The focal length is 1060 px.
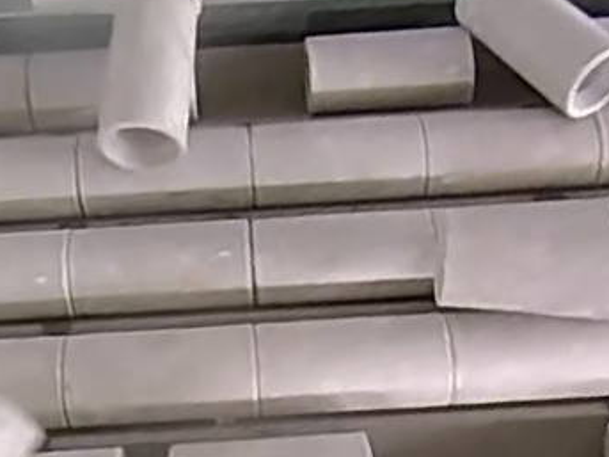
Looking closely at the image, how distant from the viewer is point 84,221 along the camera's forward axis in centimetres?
50.4

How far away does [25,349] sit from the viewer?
44.8 centimetres

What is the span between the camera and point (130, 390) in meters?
0.447

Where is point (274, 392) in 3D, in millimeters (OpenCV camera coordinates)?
(-13, 69, 450)

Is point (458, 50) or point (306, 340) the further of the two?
point (458, 50)

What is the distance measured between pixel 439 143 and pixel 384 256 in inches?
2.52

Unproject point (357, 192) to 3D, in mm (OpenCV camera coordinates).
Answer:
(25, -17, 499)

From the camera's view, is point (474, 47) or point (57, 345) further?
point (474, 47)

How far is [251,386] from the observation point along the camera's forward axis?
45.0 cm

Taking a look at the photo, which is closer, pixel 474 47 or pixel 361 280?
pixel 361 280

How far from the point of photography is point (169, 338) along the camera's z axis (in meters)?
0.456

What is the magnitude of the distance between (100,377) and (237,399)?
5.9 centimetres

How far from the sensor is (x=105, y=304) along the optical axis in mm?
474

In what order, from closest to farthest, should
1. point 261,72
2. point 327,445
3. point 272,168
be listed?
point 327,445, point 272,168, point 261,72

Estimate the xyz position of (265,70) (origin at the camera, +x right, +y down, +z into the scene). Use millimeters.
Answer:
(-22, -87, 578)

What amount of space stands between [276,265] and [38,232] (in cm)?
11.7

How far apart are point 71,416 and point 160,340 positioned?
4.9cm

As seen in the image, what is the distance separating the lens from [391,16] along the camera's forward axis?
56.0cm

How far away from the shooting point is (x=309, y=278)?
0.478 m

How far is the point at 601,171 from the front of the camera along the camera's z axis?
1.669 feet

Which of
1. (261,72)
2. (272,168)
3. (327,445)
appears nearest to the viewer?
(327,445)

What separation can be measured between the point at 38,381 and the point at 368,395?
140 millimetres

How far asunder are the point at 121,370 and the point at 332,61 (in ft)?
0.604
